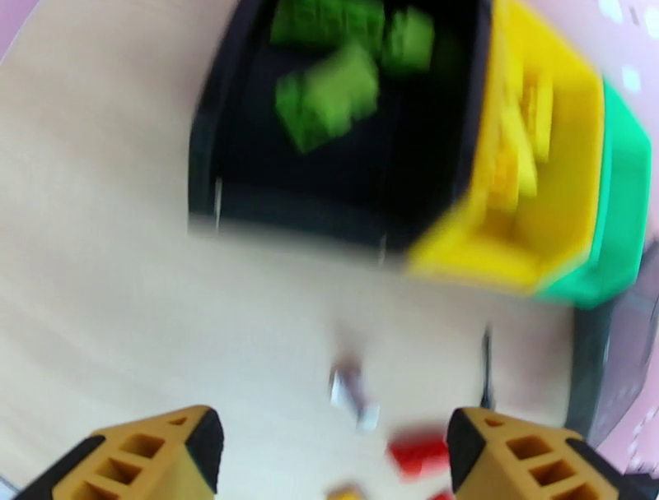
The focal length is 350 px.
- farther item, point (x=433, y=346) vs point (x=102, y=256): point (x=433, y=346)
- farther item, point (x=489, y=205) vs point (x=345, y=223): point (x=489, y=205)
- farther item, point (x=237, y=29) vs point (x=266, y=485): point (x=266, y=485)
- point (x=247, y=388) camera range: 22.1 cm
- d(point (x=266, y=485), point (x=489, y=205)): 29.5 cm
- true distance point (x=102, y=256) to point (x=237, y=29): 15.4 cm
- point (x=433, y=346) / point (x=247, y=388) distance: 14.3 cm
